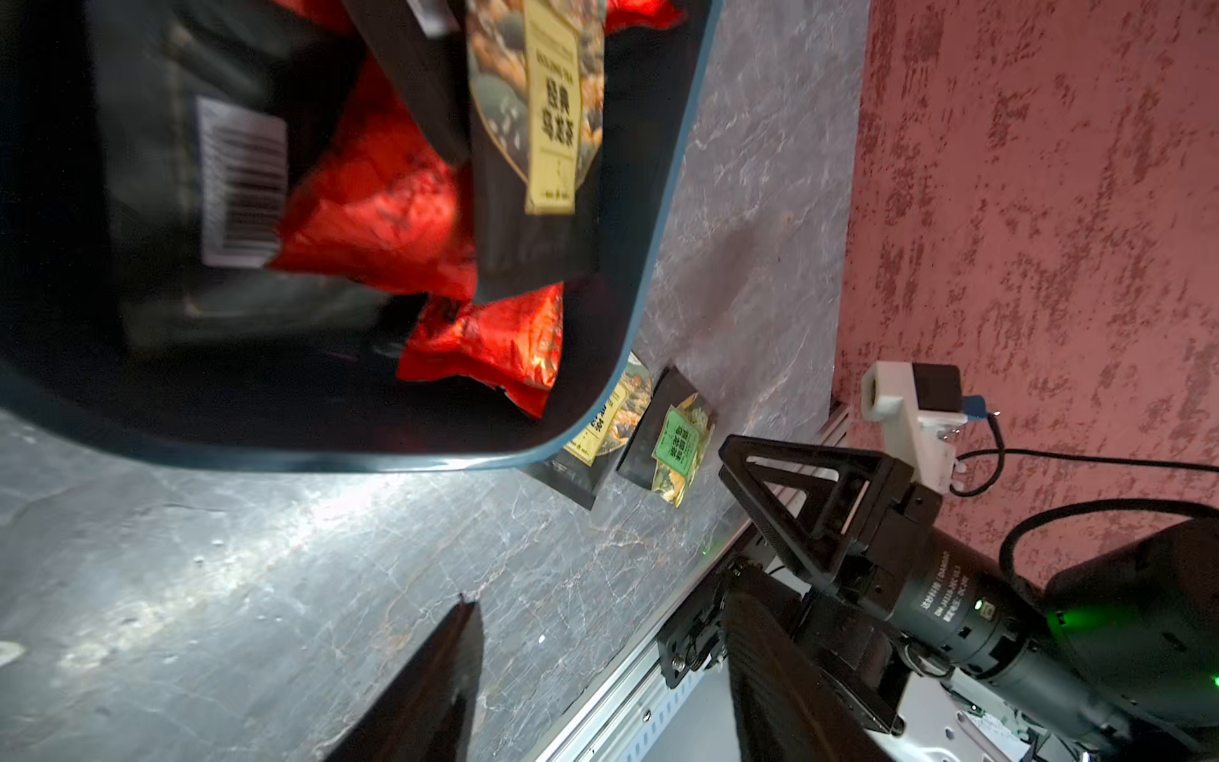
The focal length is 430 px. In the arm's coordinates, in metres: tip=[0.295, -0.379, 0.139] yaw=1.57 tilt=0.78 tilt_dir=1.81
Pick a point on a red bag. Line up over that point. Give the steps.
Red bag: pixel (497, 342)
Spot straight below the gripper: (401, 439)
Gap right in the picture ≈ 0.022 m
Gap up in the picture ≈ 0.043 m
Picture right, in the arm's axes = (cos(yaw), sin(yaw)) = (cos(1.57), sin(1.57)) = (0.001, 1.000)
Picture up, in the arm's axes = (-sin(yaw), cos(yaw)) = (-1.000, 0.001)
Move = gap right × picture right + gap up × picture up = 0.022 × (0.001, 1.000) + 0.043 × (-1.000, 0.001) = (-0.043, 0.022) m
New position = tip + move = (0.295, -0.379) + (-0.043, 0.022) = (0.252, -0.357) m
Distance to move = √((-0.043)² + 0.022²) = 0.048 m
Lined up before moving (within 0.02 m)? 0.048 ≥ 0.02, so no
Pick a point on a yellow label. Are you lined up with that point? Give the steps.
Yellow label: pixel (552, 38)
Spot straight below the gripper: (401, 439)
Gap right in the picture ≈ 0.034 m
Gap up in the picture ≈ 0.126 m
Picture right, in the arm's axes = (cos(yaw), sin(yaw)) = (cos(1.57), sin(1.57)) = (0.001, 1.000)
Picture up, in the arm's axes = (-sin(yaw), cos(yaw)) = (-1.000, 0.001)
Move = gap right × picture right + gap up × picture up = 0.034 × (0.001, 1.000) + 0.126 × (-1.000, 0.001) = (-0.126, 0.034) m
New position = tip + move = (0.295, -0.379) + (-0.126, 0.034) = (0.169, -0.345) m
Distance to move = √((-0.126)² + 0.034²) = 0.131 m
Lined up (within 0.02 m)? 0.131 ≥ 0.02, so no
